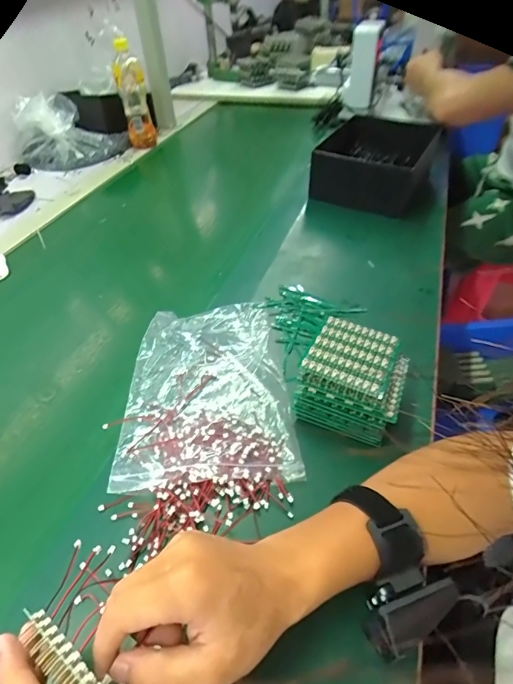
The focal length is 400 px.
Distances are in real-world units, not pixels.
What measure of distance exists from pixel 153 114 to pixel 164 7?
82.7 cm

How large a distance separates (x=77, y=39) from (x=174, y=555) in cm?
135.8

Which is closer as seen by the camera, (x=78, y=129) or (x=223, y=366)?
(x=223, y=366)

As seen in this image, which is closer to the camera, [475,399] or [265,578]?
[265,578]

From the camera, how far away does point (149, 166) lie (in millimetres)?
1075

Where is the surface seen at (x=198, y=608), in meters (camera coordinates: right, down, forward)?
(-0.031, 0.142, 0.215)

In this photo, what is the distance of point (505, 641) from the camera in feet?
1.350

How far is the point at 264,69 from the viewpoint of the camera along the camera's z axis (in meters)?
1.237

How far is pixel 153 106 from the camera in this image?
1.058 m

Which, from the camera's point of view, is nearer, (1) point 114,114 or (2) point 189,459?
(2) point 189,459

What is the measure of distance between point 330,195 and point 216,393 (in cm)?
56.1

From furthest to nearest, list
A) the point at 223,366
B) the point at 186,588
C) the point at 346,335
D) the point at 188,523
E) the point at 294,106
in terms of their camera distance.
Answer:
the point at 294,106 → the point at 223,366 → the point at 346,335 → the point at 188,523 → the point at 186,588

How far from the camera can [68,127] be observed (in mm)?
964

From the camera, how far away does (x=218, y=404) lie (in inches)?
17.02

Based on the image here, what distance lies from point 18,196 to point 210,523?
77.9 cm

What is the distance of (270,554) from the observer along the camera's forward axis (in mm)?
267

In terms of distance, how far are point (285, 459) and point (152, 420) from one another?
140 millimetres

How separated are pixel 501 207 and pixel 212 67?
3.829 ft

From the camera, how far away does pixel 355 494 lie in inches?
12.05

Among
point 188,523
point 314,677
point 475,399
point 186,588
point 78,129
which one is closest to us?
point 186,588

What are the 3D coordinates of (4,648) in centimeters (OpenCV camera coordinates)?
(-13.3, 16.2, 21.3)

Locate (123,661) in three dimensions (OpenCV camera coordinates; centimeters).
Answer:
(-7.1, 17.0, 21.5)

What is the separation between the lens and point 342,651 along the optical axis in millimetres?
287
